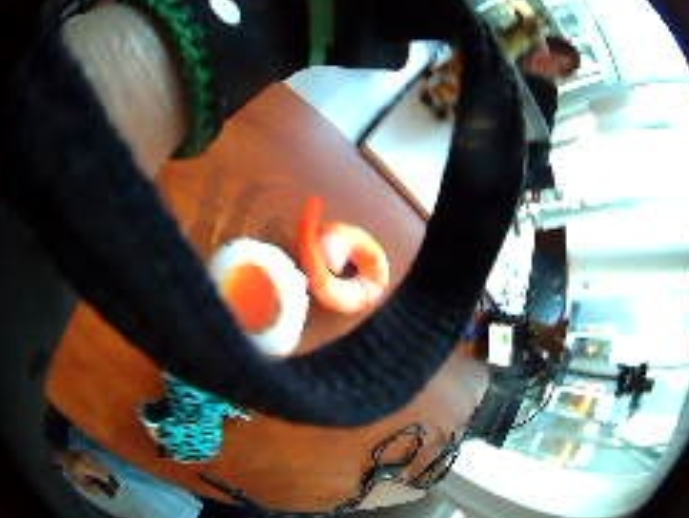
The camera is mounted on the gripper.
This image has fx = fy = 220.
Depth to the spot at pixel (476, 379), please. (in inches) It's roughly 19.8in from the lens.
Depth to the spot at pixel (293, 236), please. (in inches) It's roughly 10.5in from the lens.
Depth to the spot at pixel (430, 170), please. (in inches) It's roughly 15.1in from the lens.
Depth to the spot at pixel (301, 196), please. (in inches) It's roughly 10.8in from the lens.
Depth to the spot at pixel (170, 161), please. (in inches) It's roughly 7.6in from the lens.
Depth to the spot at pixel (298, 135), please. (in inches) It's roughly 10.8in from the lens.
